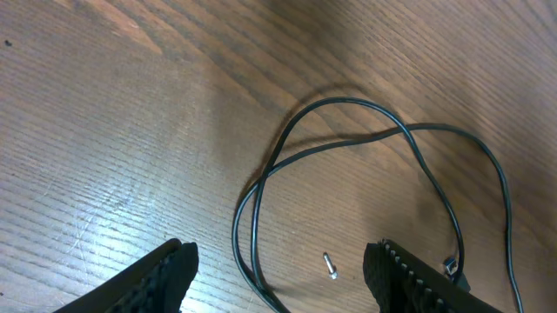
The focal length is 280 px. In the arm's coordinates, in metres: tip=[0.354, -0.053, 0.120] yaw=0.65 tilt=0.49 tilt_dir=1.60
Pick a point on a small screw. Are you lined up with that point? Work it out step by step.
Small screw: pixel (333, 274)
Spot straight below the gripper: (230, 190)
Error right in the image ~ 0.088 m
Error up in the image ~ -0.079 m
Image right, in the arm's axes = (cos(yaw), sin(yaw)) = (cos(0.65), sin(0.65)) = (0.796, 0.605)
Image up, in the arm's axes = (-sin(yaw), cos(yaw)) = (-0.605, 0.796)
Move = error right * image right + error up * image up = 0.088 * (0.796, 0.605) + (-0.079) * (-0.605, 0.796) = (0.118, -0.010) m
Goal = tip + move = (0.354, -0.053) + (0.118, -0.010) = (0.472, -0.063) m
Distance to move = sqrt(0.118**2 + (-0.010)**2) = 0.118 m
Lined up (within 0.02 m)? 0.118 >= 0.02, so no
